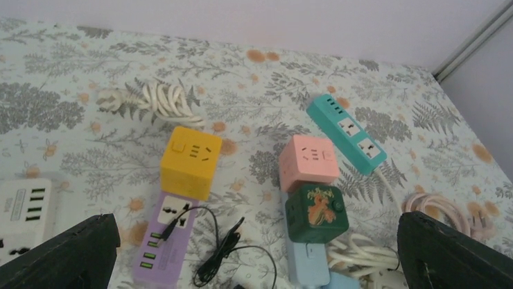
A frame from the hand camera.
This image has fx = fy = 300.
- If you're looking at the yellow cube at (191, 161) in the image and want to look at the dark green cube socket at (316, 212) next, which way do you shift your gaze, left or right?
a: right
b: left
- a: right
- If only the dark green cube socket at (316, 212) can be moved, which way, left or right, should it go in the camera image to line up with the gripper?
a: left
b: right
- a: left
